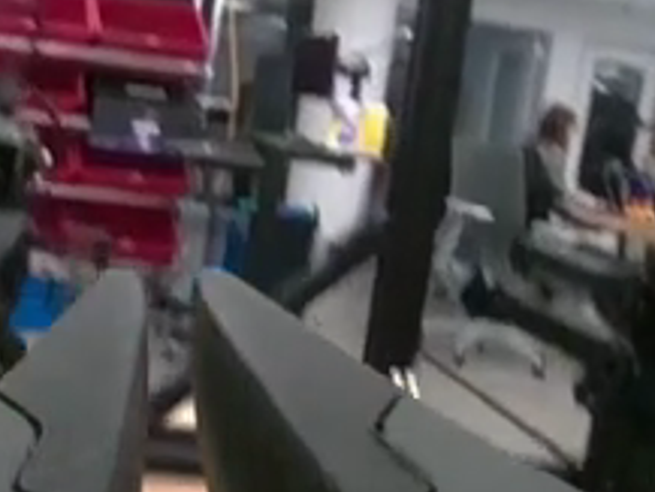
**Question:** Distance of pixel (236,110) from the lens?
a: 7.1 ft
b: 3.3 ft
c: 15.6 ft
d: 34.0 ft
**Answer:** c

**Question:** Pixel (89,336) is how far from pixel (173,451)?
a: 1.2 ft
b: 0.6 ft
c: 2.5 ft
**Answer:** c

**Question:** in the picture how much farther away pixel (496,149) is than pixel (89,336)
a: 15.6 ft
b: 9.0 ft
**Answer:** a

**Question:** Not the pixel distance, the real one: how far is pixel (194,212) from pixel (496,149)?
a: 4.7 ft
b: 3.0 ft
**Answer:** a

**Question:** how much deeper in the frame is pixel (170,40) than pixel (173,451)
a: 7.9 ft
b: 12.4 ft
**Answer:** b

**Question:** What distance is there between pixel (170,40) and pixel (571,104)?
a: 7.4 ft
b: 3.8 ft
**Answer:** a

